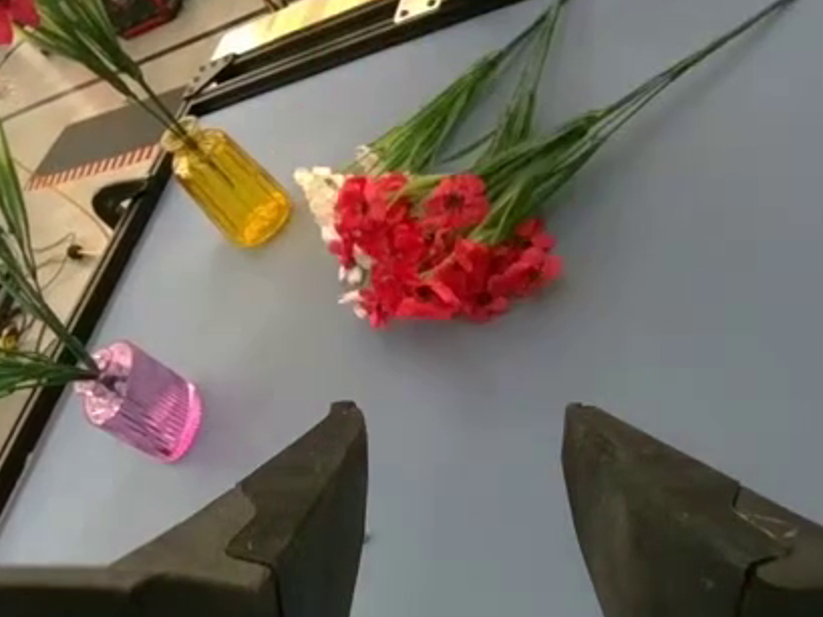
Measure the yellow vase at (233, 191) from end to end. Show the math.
Real size: about 10.6 cm
Edge pixels: (179, 137), (274, 232)
Size in the image = sqrt((274 - 179)^2 + (232 - 137)^2) = 134 px
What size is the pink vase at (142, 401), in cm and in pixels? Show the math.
Real size: about 7.6 cm
Edge pixels: (101, 377), (195, 432)
Size in the image = sqrt((195 - 101)^2 + (432 - 377)^2) = 109 px
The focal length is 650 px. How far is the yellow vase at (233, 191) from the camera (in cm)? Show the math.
Depth = focal length * real size / size in the image = 650 * 10.6 / 134 = 51.4 cm
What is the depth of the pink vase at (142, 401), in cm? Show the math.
Depth = focal length * real size / size in the image = 650 * 7.6 / 109 = 45.3 cm
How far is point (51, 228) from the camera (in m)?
3.045
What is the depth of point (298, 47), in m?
0.728
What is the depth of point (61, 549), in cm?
47.1
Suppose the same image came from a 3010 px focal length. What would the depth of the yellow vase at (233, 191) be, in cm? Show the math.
Depth = focal length * real size / size in the image = 3010 * 10.6 / 134 = 238.1 cm
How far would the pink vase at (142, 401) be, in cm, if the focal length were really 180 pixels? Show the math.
Depth = focal length * real size / size in the image = 180 * 7.6 / 109 = 12.6 cm
